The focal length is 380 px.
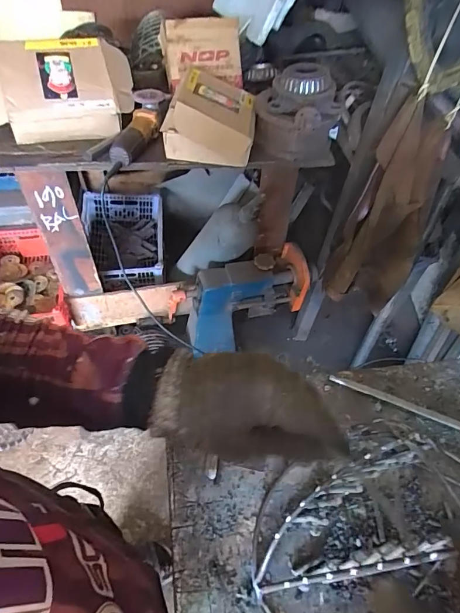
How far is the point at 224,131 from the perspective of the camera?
0.892 m

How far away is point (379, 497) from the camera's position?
1.319 feet

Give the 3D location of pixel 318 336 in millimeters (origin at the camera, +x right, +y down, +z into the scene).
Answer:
(398, 136, 1721)

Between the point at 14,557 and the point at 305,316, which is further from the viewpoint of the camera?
the point at 305,316

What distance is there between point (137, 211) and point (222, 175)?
39.4 centimetres

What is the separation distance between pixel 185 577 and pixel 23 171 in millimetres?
907

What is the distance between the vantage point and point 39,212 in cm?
103.8

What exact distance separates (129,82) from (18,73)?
0.262 metres

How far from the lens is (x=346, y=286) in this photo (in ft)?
3.432

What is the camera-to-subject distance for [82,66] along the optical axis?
937mm

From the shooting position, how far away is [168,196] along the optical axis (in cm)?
179.9

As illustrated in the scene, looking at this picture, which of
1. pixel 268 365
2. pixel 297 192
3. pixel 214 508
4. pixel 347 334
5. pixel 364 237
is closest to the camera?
pixel 268 365

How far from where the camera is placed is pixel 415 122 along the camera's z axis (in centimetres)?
73.6

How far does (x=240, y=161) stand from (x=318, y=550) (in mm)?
833

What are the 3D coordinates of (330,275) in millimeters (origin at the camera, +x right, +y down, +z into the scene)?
(296, -90, 1116)

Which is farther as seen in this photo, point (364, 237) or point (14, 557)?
point (364, 237)

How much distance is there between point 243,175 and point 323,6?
69.2cm

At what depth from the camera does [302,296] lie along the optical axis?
4.108 feet

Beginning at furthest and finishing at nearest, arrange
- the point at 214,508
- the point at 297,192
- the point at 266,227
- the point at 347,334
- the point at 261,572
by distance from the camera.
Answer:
1. the point at 347,334
2. the point at 297,192
3. the point at 266,227
4. the point at 214,508
5. the point at 261,572

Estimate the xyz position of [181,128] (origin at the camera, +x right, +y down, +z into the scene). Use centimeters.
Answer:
(-11.3, -41.5, 88.9)

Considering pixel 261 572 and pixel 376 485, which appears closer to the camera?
pixel 261 572

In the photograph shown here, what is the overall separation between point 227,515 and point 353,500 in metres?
0.132

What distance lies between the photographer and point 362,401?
1.521ft
